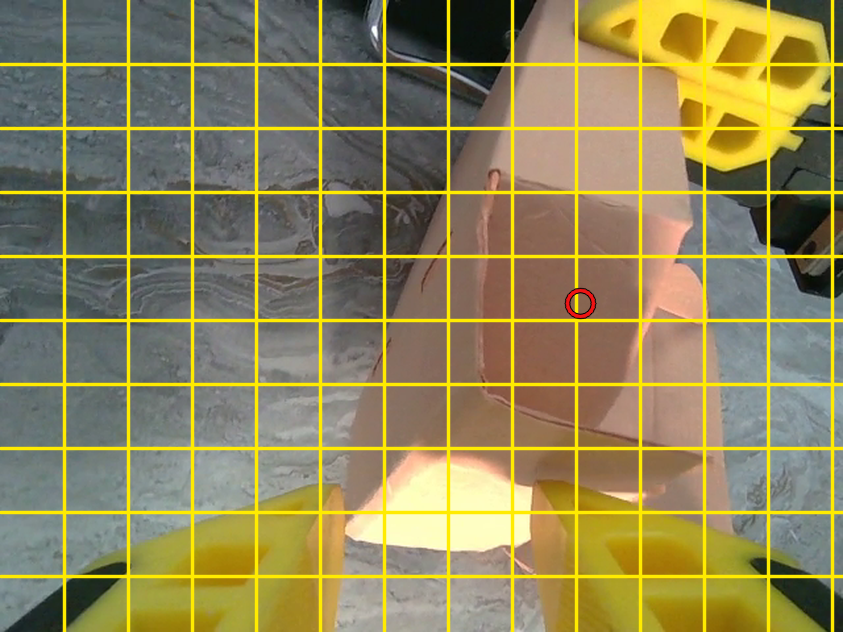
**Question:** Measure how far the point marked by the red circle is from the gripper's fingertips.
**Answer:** 0.047 m

